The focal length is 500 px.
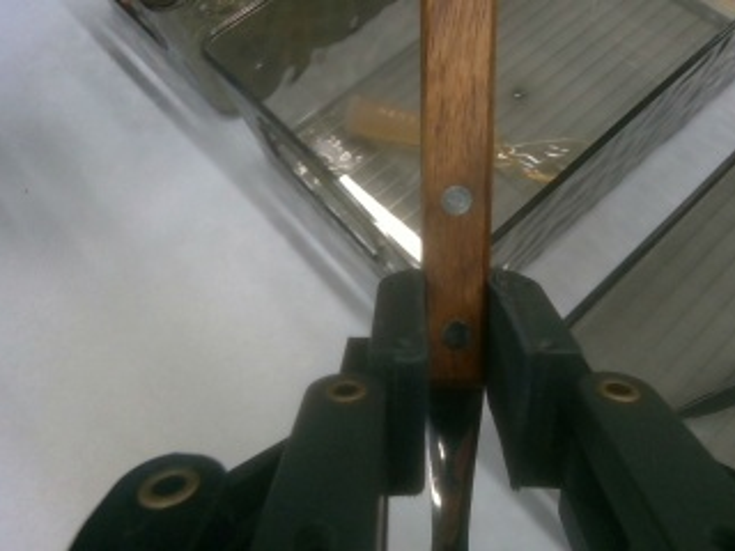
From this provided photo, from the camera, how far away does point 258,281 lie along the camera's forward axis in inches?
10.14

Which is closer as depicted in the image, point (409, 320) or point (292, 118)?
point (409, 320)

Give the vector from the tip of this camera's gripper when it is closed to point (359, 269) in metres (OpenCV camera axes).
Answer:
(-0.022, -0.009, 0.140)

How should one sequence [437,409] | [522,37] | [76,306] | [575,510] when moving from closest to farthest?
[575,510] → [437,409] → [76,306] → [522,37]

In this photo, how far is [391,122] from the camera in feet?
0.860

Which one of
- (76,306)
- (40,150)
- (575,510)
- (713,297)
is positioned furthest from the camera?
(40,150)

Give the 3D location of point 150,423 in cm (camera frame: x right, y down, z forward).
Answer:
(-9.9, 6.8, 23.8)

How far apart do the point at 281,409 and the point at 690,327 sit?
0.189 metres

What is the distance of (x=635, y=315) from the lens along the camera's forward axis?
219mm

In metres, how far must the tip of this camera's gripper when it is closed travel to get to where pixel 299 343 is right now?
0.142

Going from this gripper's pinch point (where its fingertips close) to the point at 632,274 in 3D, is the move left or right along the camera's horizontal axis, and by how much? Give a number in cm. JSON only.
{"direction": "right", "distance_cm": 10.7}

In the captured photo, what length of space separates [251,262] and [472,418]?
19.3 cm

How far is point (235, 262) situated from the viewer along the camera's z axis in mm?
264

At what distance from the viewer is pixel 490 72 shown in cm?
8.1

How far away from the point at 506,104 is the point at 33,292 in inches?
10.77

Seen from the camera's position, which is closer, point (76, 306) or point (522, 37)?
point (76, 306)

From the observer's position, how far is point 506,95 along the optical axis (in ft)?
0.907

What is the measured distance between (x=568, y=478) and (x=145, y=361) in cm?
22.6

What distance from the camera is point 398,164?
0.270 m

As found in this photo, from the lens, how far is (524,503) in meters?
0.198

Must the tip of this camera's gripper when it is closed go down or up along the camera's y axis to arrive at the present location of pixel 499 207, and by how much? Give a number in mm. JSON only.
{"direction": "up", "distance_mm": 41}

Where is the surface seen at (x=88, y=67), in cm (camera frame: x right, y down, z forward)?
(-17.9, -13.4, 33.7)

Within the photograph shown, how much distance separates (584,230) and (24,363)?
0.936 feet

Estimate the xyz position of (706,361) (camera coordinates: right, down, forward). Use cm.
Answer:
(14.9, 3.8, 20.6)

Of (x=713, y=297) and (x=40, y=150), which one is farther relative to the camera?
(x=40, y=150)

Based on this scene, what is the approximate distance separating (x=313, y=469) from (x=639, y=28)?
327 millimetres

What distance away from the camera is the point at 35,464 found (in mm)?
239
